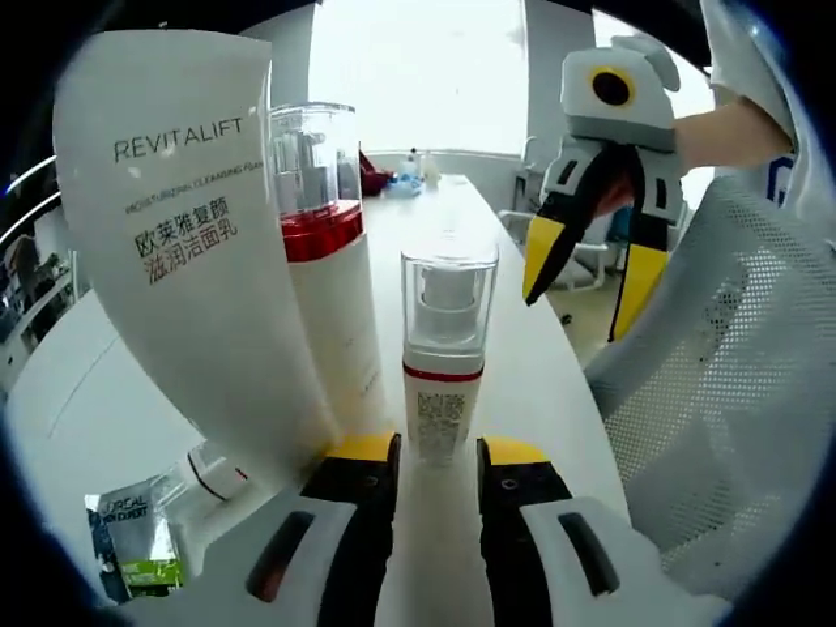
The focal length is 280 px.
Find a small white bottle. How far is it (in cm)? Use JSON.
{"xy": [448, 268], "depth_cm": 7.0}
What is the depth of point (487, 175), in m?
1.989
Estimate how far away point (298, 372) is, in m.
0.071
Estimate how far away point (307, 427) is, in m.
0.075
